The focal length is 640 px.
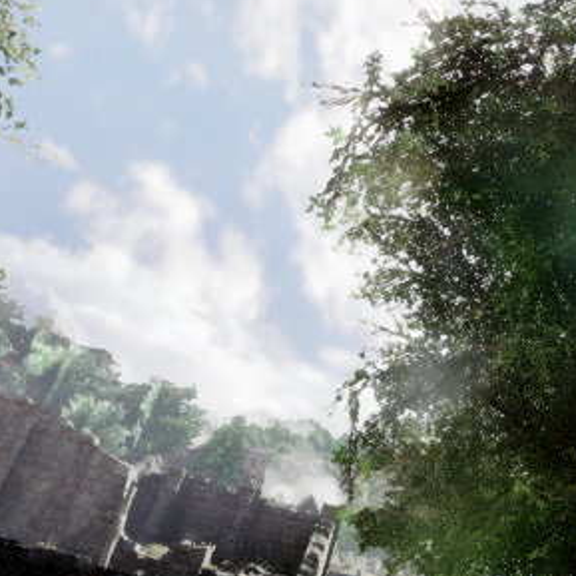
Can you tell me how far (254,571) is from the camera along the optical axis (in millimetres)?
29627

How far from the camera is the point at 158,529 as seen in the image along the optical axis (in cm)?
3712

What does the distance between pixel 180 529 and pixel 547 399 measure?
3703 cm

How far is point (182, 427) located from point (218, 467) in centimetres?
1945

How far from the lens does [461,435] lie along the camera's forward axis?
16.5ft

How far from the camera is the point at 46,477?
30869 mm

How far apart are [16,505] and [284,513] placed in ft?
46.6

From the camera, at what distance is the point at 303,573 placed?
1143 inches

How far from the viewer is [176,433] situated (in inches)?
2941

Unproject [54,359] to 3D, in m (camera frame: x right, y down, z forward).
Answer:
(-23.50, 7.41, 72.99)

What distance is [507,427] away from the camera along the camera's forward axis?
505 centimetres

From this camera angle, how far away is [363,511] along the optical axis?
2631 cm

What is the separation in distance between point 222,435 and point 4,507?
91.2 ft

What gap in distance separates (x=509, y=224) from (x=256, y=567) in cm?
2895

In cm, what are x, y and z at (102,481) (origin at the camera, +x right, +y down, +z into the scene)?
(-784, 853, 3059)

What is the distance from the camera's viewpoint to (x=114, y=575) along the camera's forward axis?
9.78 metres

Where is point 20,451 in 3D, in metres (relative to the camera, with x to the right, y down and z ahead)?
(-11.40, 7.20, 31.27)
